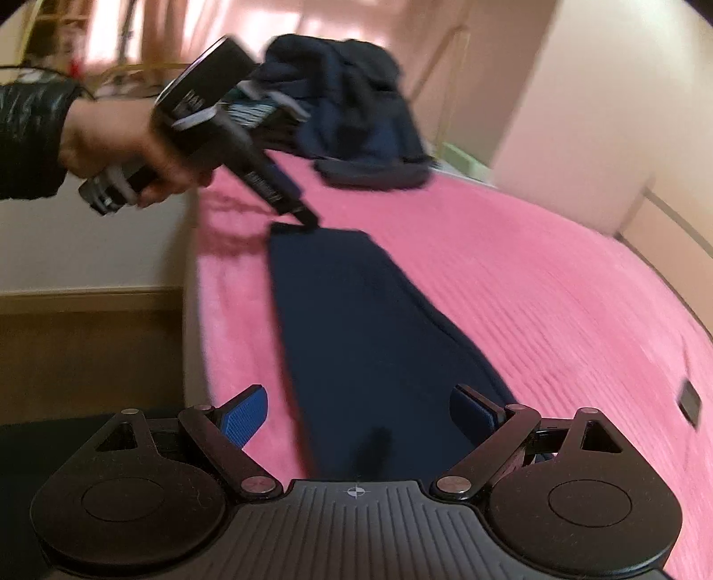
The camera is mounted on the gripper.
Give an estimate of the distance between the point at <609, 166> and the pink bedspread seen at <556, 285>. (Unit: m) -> In the real scene, the point at <609, 166> and the pink bedspread seen at <556, 285> are separated by 1.126m, point to point.
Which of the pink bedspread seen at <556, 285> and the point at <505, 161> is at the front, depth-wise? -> Measured from the camera, the closer of the pink bedspread seen at <556, 285> and the point at <505, 161> is the pink bedspread seen at <556, 285>.
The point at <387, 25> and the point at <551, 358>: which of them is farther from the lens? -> Of the point at <387, 25> and the point at <551, 358>, the one with the larger depth is the point at <387, 25>.
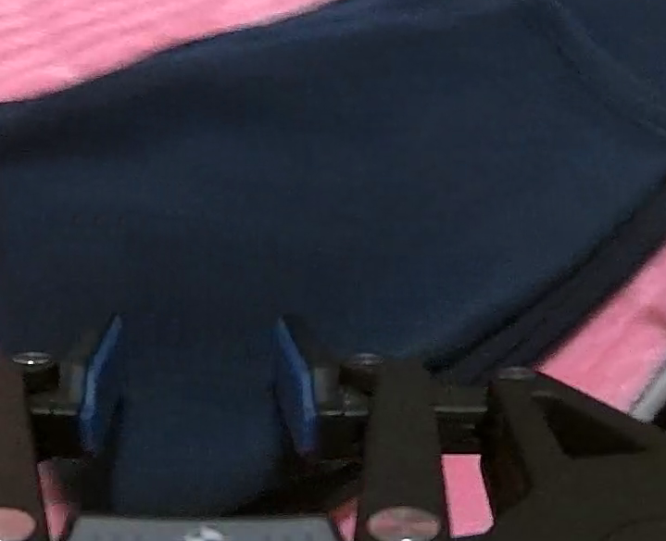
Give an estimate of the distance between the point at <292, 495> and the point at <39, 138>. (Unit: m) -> In the real scene, the point at <292, 495> and the point at <39, 138> are separated by 0.121m, point to point.
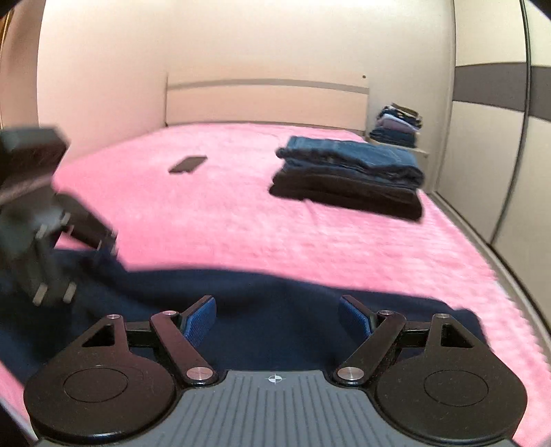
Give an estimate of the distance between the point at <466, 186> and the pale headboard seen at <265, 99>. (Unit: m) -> In the real scene, the point at <466, 186> and the pale headboard seen at <265, 99> are separated by 1.547m, point to point.
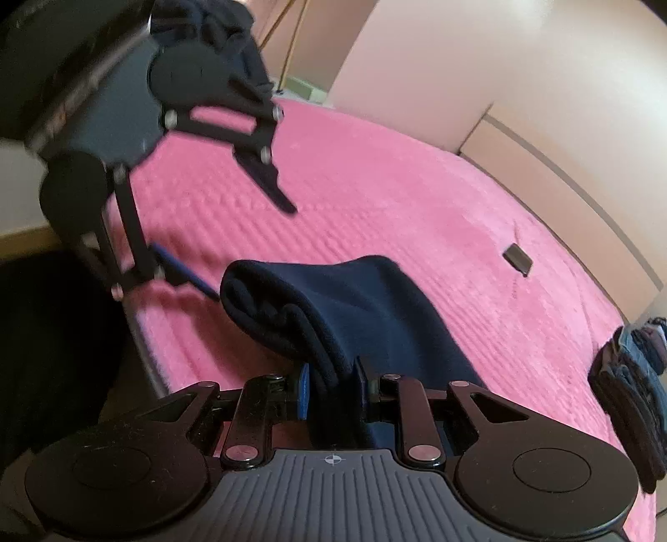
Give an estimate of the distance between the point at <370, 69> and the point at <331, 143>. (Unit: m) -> In the real scene, the point at <370, 69> and the point at <331, 143> are separated by 0.677m, point to point.
